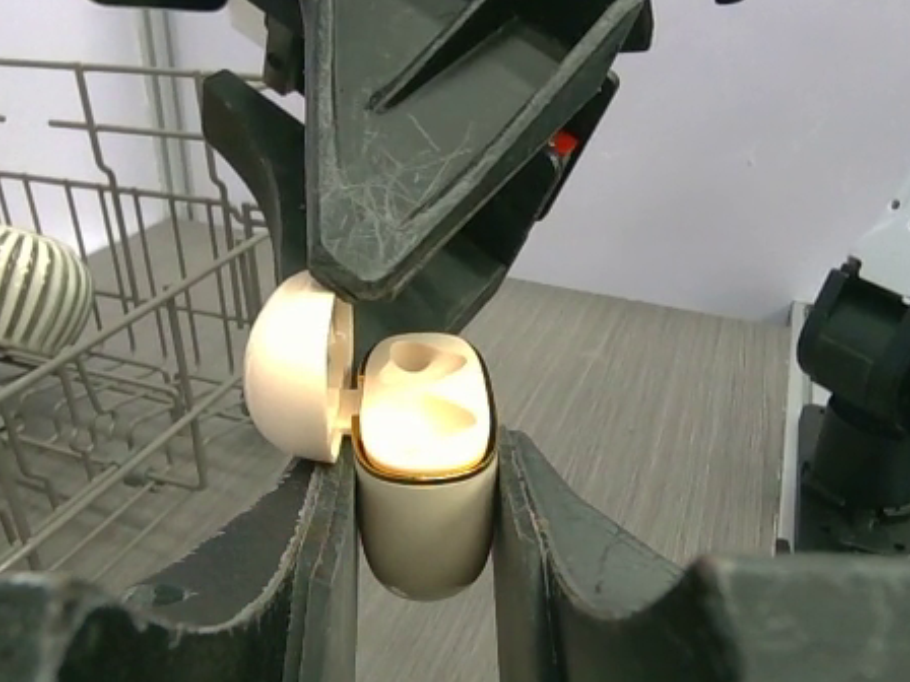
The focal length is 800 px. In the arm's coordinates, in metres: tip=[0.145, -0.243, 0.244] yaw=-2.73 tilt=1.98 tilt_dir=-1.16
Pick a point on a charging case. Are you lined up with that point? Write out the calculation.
Charging case: pixel (415, 413)
Going straight down, the gripper lands at: (429, 445)
Error right in the image ≈ -0.002 m
Error up in the image ≈ -0.021 m (as if seen from straight overhead; perspective puts the point's pixel above the landing spot)
Image right, in the arm's axes = (cos(yaw), sin(yaw)) = (cos(-2.73), sin(-2.73)) = (-0.916, -0.400)
Image up, in the arm's axes = (-sin(yaw), cos(yaw)) = (0.400, -0.916)
Move = error right × image right + error up × image up = -0.002 × (-0.916, -0.400) + (-0.021) × (0.400, -0.916) = (-0.007, 0.020) m
Goal = tip + move = (0.145, -0.243) + (-0.007, 0.020) = (0.138, -0.223) m
Length of the move = √((-0.007)² + 0.020²) = 0.021 m
Lined up (within 0.02 m)? 0.021 ≥ 0.02, so no
